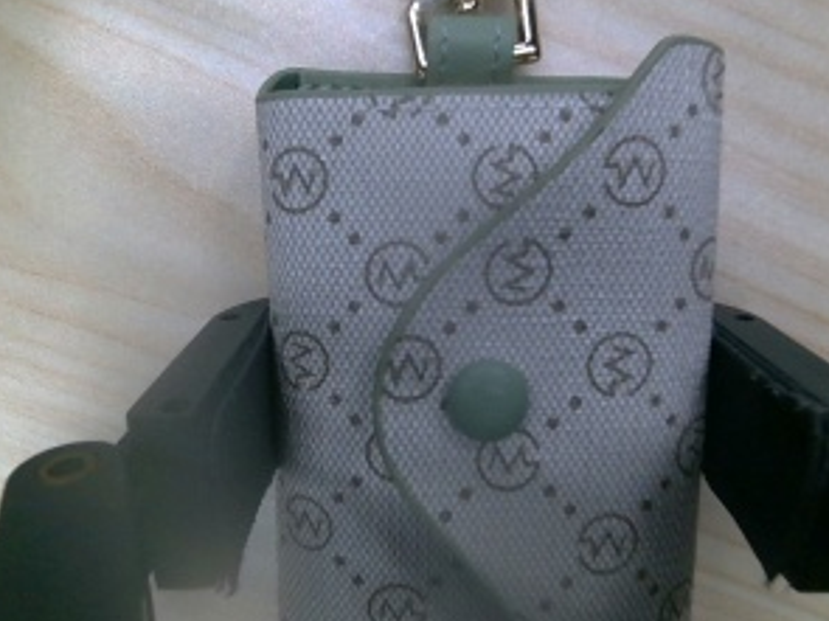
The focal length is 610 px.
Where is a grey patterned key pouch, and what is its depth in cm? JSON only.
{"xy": [490, 386], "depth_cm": 7.6}
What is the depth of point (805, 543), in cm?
6.5
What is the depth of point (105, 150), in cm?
9.9
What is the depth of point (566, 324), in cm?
7.7
